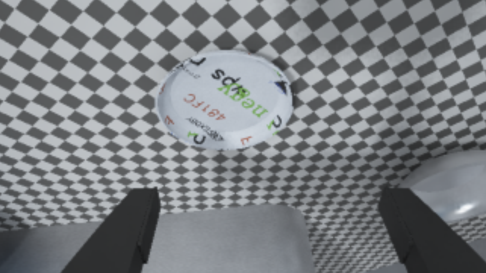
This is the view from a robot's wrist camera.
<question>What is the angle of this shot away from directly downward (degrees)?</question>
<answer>51°</answer>
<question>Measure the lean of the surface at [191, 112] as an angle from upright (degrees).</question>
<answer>89°</answer>
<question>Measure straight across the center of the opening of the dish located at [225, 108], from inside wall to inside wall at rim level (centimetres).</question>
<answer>6 centimeters</answer>
